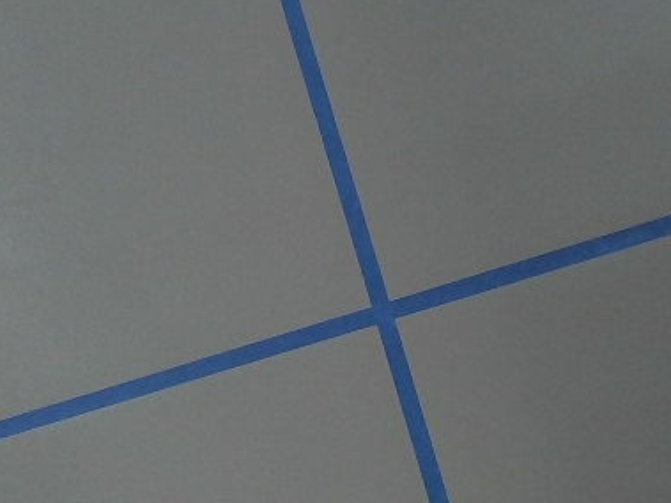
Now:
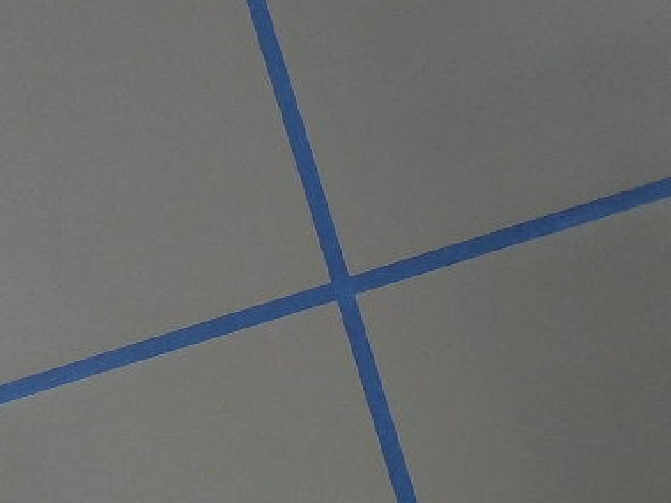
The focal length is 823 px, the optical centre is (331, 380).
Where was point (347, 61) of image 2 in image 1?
[388, 88]
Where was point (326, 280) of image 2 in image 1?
[367, 305]
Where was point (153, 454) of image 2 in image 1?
[195, 474]
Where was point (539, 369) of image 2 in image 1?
[578, 394]
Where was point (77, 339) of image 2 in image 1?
[122, 361]
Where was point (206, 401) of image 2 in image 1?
[248, 423]
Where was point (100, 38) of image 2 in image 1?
[145, 66]
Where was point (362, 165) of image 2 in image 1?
[402, 191]
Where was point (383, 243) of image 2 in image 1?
[423, 268]
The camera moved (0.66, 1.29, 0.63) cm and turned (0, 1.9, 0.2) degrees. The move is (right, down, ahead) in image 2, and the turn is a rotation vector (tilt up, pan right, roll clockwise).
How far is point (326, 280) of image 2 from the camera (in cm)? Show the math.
Same point in image 1: (367, 305)
Lens distortion: small
Corrected for the turn = (367, 305) rotated by (0, -1.9, -0.2) degrees = (339, 305)
Parallax in y = 305 - 280 = 25 px
Pixels from centre = 305 - 380 = -75 px
Depth = (focal length * move down - pixels from centre * move ahead) / parallax = (823 * 1.29 - (-75) * 0.63) / 25 = (1061.67 - (-47.25)) / 25 = 1108.92 / 25 = 44.4 cm
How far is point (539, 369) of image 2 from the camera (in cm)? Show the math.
Same point in image 1: (578, 394)
Lens distortion: small
Corrected for the turn = (578, 394) rotated by (0, -1.9, -0.2) degrees = (549, 393)
Parallax in y = 393 - 369 = 24 px
Pixels from centre = 393 - 380 = 13 px
Depth = (focal length * move down - pixels from centre * move ahead) / parallax = (823 * 1.29 - 13 * 0.63) / 24 = (1061.67 - 8.19) / 24 = 1053.48 / 24 = 43.9 cm
